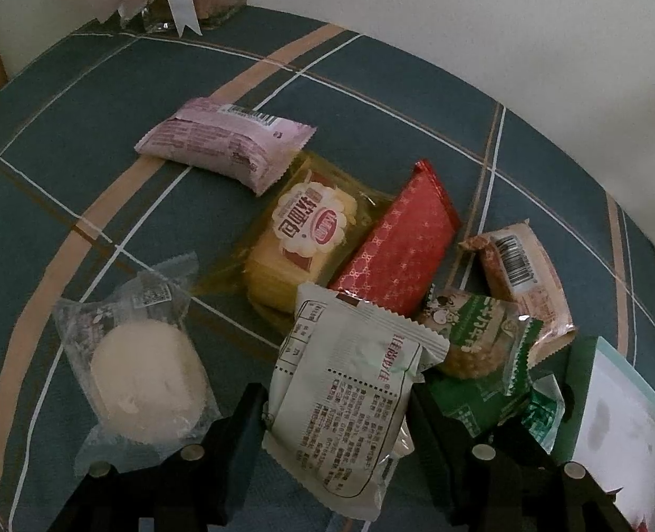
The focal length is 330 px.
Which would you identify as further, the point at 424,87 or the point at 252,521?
the point at 424,87

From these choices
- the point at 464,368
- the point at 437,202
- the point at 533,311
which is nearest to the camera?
the point at 464,368

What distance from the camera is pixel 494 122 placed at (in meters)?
0.31

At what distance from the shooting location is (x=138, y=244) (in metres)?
0.17

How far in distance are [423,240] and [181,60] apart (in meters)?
0.30

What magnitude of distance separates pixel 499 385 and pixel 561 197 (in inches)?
10.05

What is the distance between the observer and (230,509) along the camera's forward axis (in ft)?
0.20

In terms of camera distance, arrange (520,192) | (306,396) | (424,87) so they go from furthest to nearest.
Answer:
(424,87) > (520,192) > (306,396)

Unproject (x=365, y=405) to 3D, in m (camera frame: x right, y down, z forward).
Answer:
(0.013, 0.048, 0.103)

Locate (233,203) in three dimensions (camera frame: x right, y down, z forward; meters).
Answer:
(-0.059, -0.041, 0.198)

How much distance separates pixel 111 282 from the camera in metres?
0.16

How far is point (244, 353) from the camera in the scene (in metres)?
0.16

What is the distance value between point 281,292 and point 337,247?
1.38 inches

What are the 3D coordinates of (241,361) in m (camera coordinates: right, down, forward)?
(-0.045, 0.049, 0.159)

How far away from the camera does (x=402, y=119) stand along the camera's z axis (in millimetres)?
268

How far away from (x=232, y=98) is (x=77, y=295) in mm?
195

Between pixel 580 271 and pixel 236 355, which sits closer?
pixel 236 355

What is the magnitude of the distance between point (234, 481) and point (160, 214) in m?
0.17

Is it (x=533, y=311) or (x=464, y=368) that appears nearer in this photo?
(x=464, y=368)

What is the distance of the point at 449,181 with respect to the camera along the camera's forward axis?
24.4 cm

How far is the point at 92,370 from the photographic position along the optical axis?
4.31 inches

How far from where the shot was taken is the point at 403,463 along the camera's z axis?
150 millimetres

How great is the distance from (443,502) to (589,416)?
0.23m
